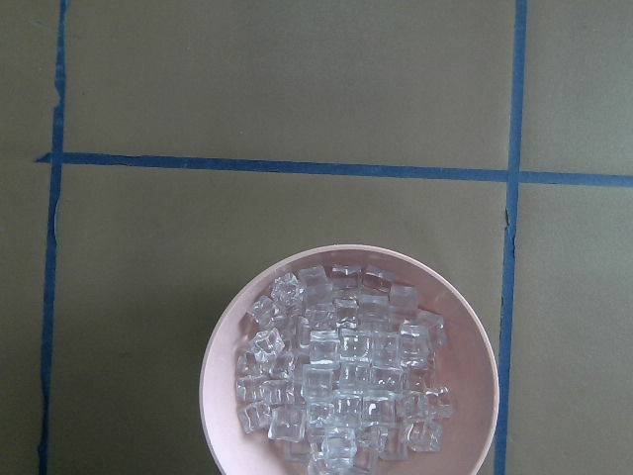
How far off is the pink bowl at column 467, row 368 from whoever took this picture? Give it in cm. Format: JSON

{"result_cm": 33.6}

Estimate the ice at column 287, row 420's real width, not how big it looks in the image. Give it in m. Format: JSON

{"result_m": 0.025}

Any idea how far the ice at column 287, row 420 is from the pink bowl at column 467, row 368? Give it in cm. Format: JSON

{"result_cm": 14.1}

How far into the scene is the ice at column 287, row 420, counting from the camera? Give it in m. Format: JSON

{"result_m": 0.351}

